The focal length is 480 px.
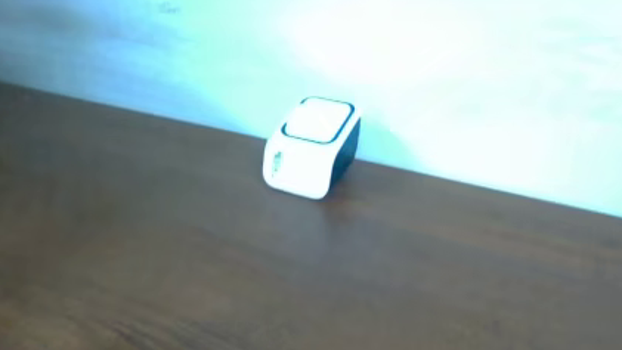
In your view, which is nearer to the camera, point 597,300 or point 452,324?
point 452,324

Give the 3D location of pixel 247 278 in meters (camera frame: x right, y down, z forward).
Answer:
(-0.060, 0.098, 0.448)

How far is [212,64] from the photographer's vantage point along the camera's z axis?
0.745m

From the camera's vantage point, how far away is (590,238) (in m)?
0.544

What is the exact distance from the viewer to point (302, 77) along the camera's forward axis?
694 mm

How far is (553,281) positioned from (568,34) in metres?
0.275

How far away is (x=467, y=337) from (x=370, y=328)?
81 millimetres

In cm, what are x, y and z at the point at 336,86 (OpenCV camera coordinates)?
(3.4, -12.2, 68.0)

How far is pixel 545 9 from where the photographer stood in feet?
1.803

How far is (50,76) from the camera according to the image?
894 mm

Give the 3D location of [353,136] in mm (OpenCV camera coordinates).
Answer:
(55, -49, 630)

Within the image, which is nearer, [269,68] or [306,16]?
[306,16]

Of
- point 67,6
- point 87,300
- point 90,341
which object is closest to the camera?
point 90,341

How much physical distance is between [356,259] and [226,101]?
386 mm

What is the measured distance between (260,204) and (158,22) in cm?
37.3

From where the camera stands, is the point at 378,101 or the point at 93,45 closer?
the point at 378,101

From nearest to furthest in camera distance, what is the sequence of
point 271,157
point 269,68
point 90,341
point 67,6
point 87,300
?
1. point 90,341
2. point 87,300
3. point 271,157
4. point 269,68
5. point 67,6

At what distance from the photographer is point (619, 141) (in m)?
0.568

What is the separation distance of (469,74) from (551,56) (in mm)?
91

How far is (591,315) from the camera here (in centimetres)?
42.6

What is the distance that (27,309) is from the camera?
0.393 m

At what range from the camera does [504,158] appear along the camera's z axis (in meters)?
0.627

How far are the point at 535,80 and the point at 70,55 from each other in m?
0.755
